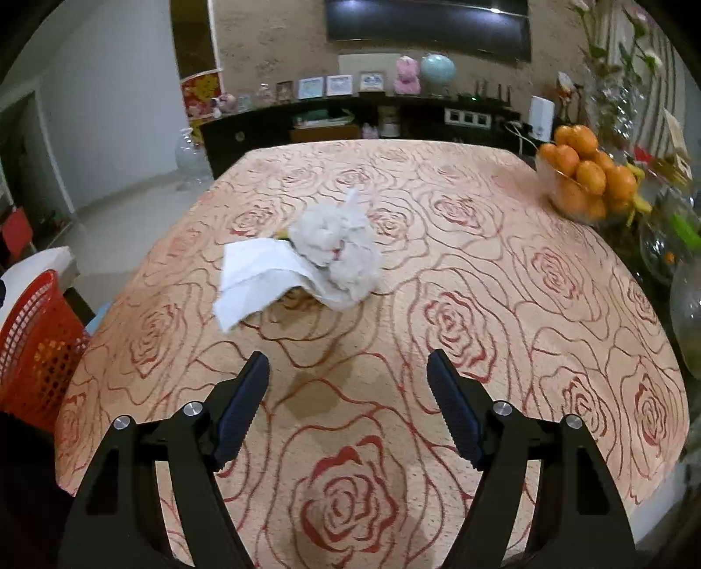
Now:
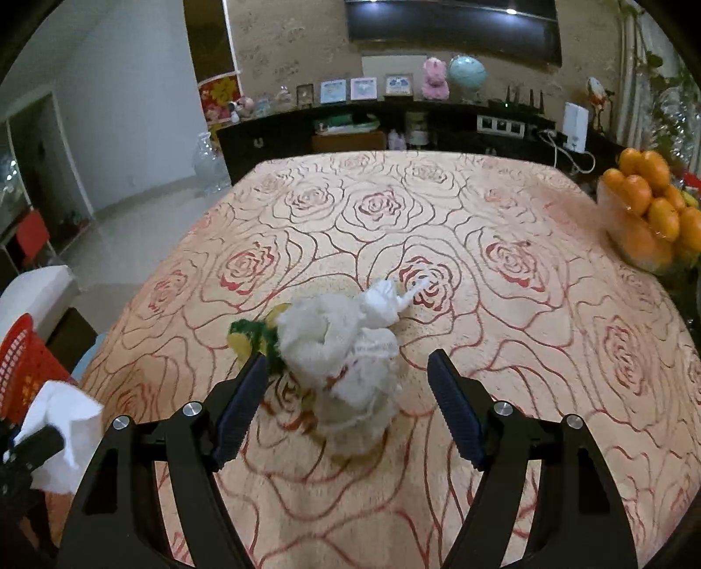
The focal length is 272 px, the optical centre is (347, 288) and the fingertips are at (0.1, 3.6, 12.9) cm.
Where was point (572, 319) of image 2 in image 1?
[502, 245]
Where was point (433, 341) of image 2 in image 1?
[392, 254]
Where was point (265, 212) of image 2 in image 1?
[261, 186]
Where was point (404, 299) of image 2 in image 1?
[370, 231]
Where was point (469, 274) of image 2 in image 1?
[420, 218]
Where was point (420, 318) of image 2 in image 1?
[382, 242]
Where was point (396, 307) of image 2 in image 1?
[364, 236]
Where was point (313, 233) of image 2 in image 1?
[301, 197]
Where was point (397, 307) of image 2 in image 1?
[364, 236]
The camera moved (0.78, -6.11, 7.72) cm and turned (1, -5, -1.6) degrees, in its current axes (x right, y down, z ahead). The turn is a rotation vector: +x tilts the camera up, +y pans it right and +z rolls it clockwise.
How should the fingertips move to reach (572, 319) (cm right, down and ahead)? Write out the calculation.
Match in image 1: (502, 245)
Lens distortion: too large to triangulate
Estimated depth ≈ 16.0 cm
Right of the camera ≈ 17.9 cm
Down from the camera ≈ 2.5 cm
From the fingertips = (right, down, depth) - fingertips = (17.9, 2.5, 16.0) - (0.1, 3.6, 12.9) = (17.8, -1.1, 3.1) cm
Is that point where the fingertips would close? no
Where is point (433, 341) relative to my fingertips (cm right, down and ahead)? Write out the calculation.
Match in image 1: (392, 254)
Lens distortion: small
Corrected for the turn = (392, 254) rotated by (-1, 5, 1.6) degrees = (418, 260)
Parallax in y = 260 - 341 = -81 px
Pixels from centre = 260 - 288 = -28 px
Depth = (focal length * move down - pixels from centre * move ahead) / parallax = (272 * (-6.11) - (-28) * 7.72) / (-81) = (-1661.92 - (-216.16)) / (-81) = -1445.76 / (-81) = 17.8 cm
Right of the camera ≈ 5.9 cm
Down from the camera ≈ 3.7 cm
From the fingertips = (right, down, depth) - fingertips = (5.9, 3.7, 17.8) - (0.1, 3.6, 12.9) = (5.8, 0.1, 4.9) cm
Is that point where the fingertips would close? no
